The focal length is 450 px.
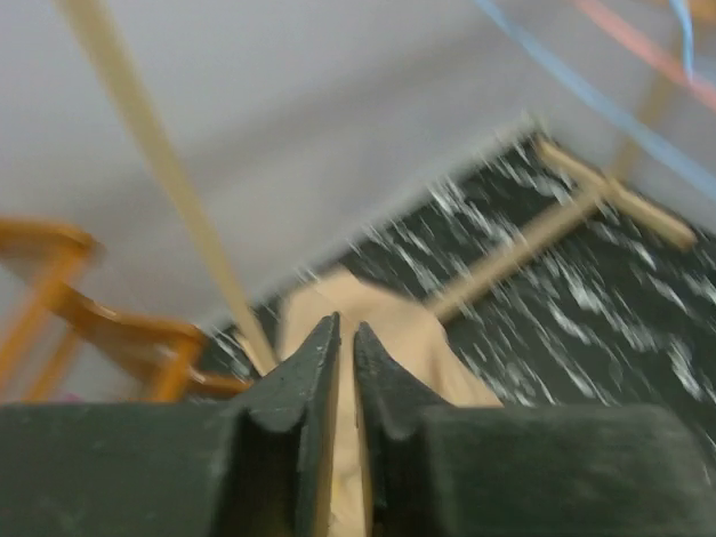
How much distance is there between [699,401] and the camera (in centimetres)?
52.3

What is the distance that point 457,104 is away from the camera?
71.2 cm

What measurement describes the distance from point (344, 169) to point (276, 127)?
136 millimetres

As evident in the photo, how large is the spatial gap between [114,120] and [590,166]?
0.744 metres

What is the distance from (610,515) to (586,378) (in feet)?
1.943

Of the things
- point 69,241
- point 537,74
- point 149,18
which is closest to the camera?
point 69,241

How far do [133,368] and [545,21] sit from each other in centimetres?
77.1

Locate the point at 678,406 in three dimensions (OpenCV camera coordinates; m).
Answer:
(0.374, 0.160, 0.521)

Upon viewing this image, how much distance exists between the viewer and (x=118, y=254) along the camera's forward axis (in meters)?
0.491

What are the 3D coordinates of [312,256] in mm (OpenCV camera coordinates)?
(-70, -18, 684)

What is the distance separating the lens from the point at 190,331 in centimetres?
42.5

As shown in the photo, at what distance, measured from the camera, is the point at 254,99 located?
0.485 meters

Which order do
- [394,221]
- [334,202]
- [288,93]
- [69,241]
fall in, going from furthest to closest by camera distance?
[394,221]
[334,202]
[288,93]
[69,241]

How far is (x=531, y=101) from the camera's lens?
0.848 meters

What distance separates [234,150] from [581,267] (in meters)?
0.501

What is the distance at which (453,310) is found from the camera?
0.613m

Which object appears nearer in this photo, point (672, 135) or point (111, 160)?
point (111, 160)

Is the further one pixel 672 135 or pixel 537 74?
pixel 537 74

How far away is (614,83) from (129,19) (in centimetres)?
69.5

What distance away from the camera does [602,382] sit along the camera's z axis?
1.784ft

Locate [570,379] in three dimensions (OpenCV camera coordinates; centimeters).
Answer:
(26.0, 13.6, 54.8)

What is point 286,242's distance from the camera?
643mm

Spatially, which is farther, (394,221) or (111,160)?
(394,221)
